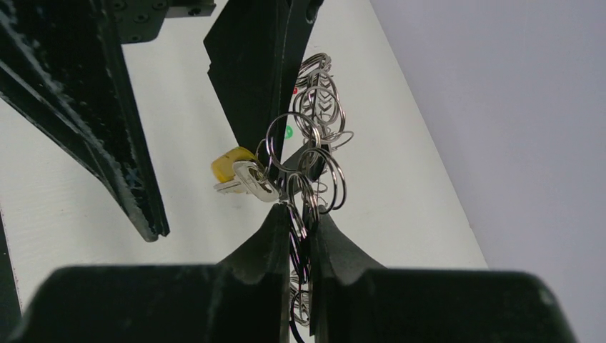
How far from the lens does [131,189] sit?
10.6cm

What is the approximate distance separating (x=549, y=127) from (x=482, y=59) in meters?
0.164

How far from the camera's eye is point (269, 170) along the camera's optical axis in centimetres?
13.6

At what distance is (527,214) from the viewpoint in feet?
1.818

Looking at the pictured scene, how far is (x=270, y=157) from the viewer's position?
0.137 m

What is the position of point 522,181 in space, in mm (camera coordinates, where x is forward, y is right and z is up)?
(550, 395, -13)

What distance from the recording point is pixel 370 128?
1.922ft

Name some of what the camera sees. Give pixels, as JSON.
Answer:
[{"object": "keyring", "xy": [314, 153]}]

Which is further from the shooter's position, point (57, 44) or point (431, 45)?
point (431, 45)

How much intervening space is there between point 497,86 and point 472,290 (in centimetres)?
63.8

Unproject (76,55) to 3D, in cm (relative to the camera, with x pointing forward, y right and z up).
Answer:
(7.8, -5.8, 3.0)

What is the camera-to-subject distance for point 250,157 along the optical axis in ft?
0.473

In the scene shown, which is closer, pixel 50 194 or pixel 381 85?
pixel 50 194

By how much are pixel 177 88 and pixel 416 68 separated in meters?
0.499

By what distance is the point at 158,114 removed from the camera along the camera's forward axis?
39.6cm

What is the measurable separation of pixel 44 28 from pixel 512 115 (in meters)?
0.641

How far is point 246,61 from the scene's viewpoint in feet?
0.426

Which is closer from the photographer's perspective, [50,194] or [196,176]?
[50,194]
